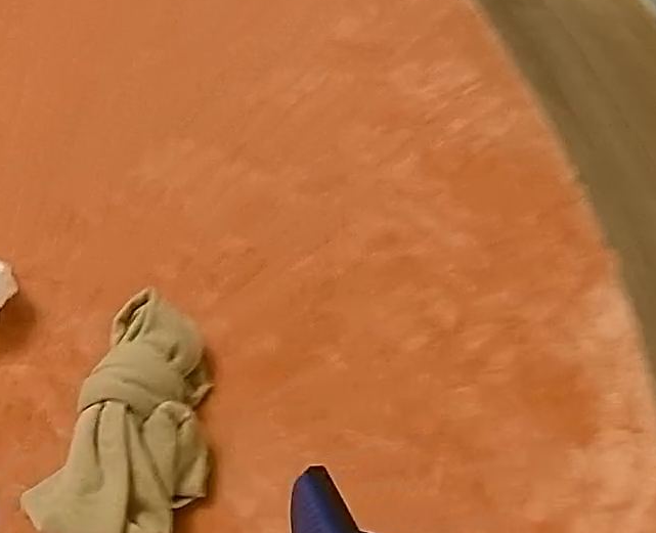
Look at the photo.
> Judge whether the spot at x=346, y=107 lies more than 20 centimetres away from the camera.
Yes.
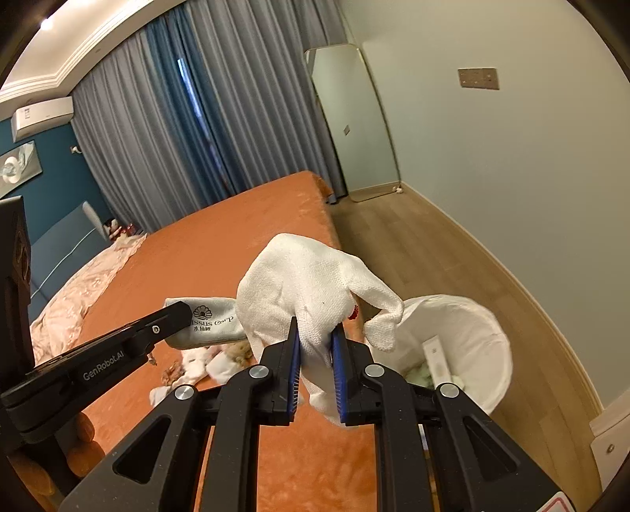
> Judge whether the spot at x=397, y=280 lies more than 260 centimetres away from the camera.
No.
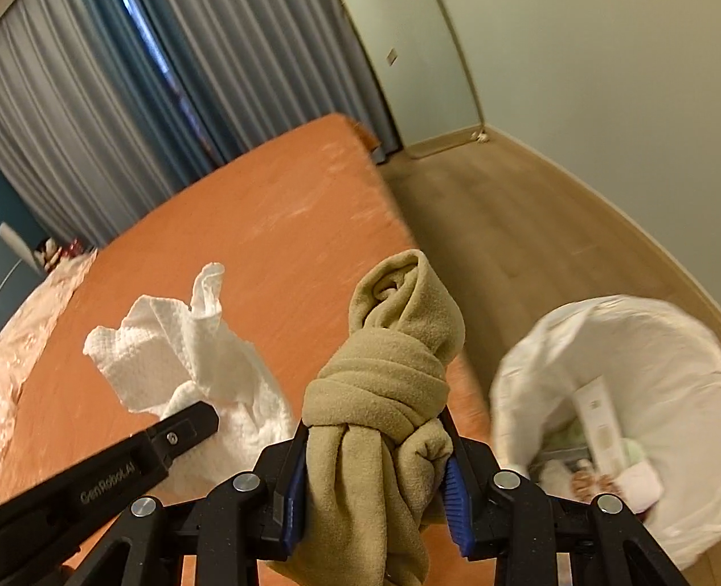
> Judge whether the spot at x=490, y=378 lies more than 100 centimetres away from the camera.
No.
